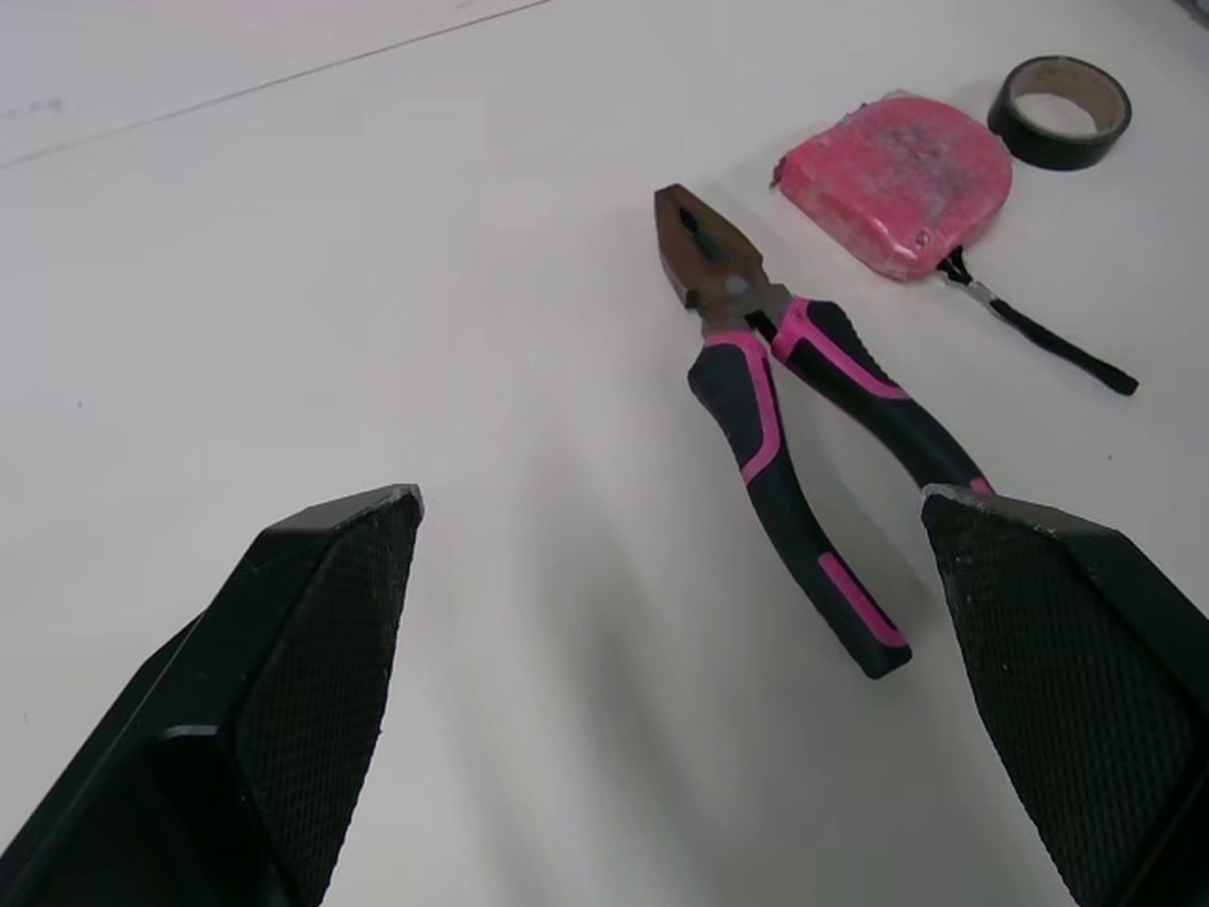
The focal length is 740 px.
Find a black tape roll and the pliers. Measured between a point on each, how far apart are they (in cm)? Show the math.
Black tape roll: at (1064, 76), depth ~ 26.1 cm
Pliers: at (711, 263), depth ~ 22.1 cm
Gap in the image plane ~ 15.3 cm
Depth gap = 26.1 - 22.1 = 4.0 cm
Distance = sqrt(gap in the image plane**2 + depth gap**2) = sqrt(15.3**2 + 4.0**2) = 15.8 cm
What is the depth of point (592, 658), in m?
0.180
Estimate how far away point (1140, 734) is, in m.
0.062
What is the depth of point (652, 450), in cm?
20.3
